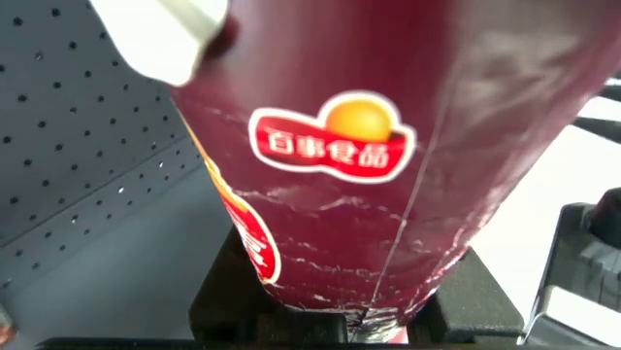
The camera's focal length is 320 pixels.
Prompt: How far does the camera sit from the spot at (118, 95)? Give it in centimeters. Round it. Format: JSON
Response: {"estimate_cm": 29}

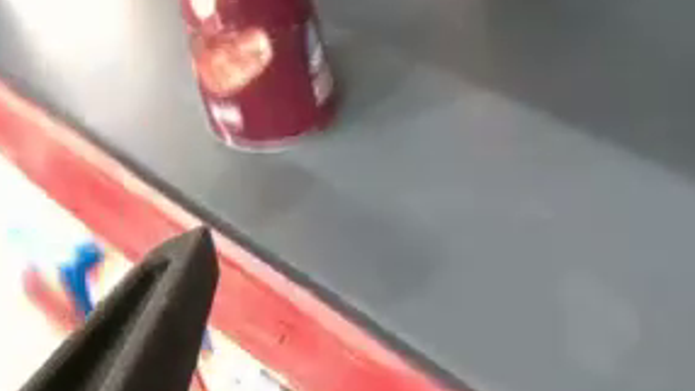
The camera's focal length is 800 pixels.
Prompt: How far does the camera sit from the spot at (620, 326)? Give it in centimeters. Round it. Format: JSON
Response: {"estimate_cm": 27}

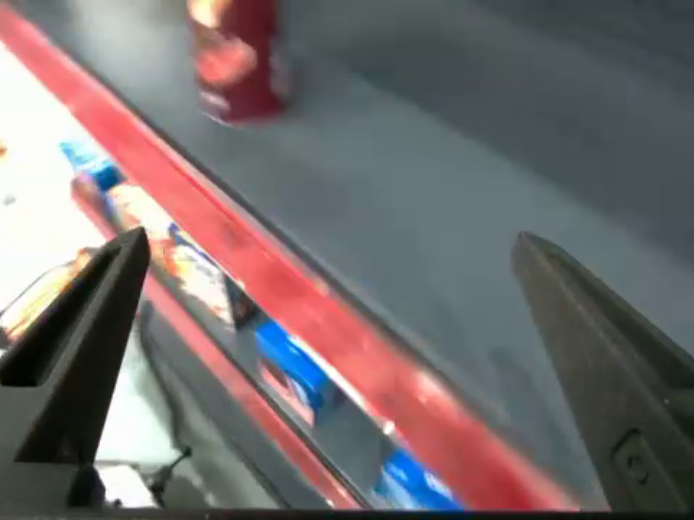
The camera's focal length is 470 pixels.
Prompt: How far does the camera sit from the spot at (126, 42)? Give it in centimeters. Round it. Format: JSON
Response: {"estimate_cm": 36}

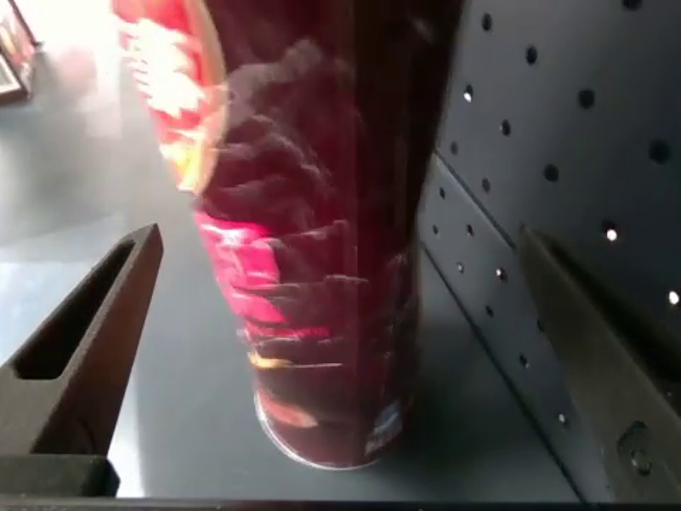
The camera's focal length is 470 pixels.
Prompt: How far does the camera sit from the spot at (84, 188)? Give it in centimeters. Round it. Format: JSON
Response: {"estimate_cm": 30}

